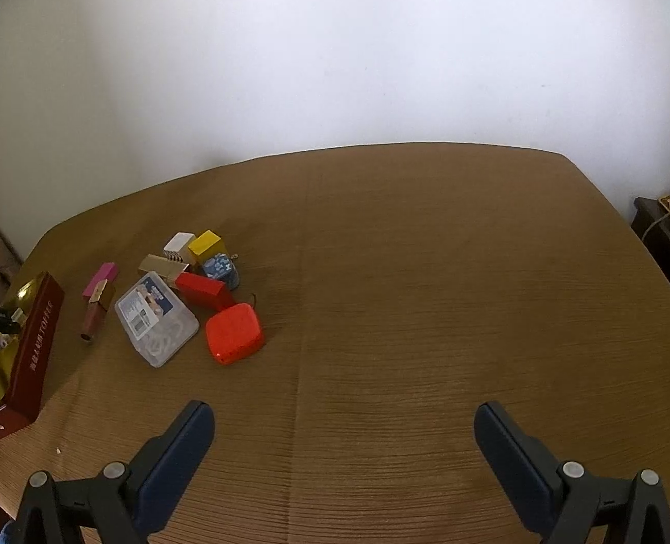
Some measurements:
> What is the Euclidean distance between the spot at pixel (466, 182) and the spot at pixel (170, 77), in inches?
Just about 19.8 in.
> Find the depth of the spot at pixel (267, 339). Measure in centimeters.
Maybe 26.4 cm.
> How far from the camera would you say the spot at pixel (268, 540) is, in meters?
Roughly 0.147 m.
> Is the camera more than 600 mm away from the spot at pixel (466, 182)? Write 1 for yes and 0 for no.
0
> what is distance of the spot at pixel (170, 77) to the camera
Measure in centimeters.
Roughly 41.4 cm.
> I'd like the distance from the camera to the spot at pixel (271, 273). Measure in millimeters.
321 mm, roughly.
